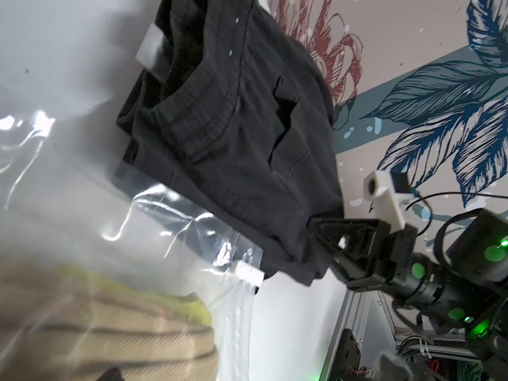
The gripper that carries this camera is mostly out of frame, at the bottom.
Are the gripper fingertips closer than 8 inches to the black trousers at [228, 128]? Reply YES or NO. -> YES.
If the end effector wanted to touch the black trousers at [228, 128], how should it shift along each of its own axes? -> 0.7 inches to the left, 2.4 inches up and 6.0 inches forward.
